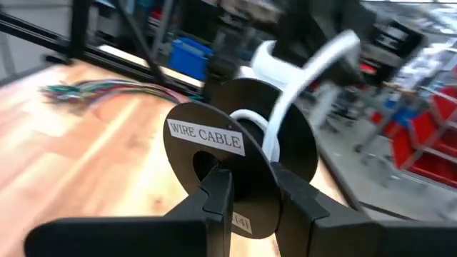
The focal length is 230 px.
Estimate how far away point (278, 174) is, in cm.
8.8
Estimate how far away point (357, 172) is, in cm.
271.1
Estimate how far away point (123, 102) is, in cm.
51.2
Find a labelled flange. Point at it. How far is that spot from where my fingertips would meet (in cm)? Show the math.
Where the fingertips would meet: at (252, 169), depth ~ 10.9 cm
Labelled flange: at (208, 141), depth ~ 9.7 cm
Ahead = object depth - fingertip depth = 9.7 - 10.9 = -1.2 cm
Right of the fingertips ~ -1.9 cm
Down from the fingertips ~ -1.4 cm
Straight-line distance = sqrt(ahead**2 + right**2 + down**2) = sqrt((-1.2)**2 + (-1.9)**2 + (-1.4)**2) = 2.6 cm
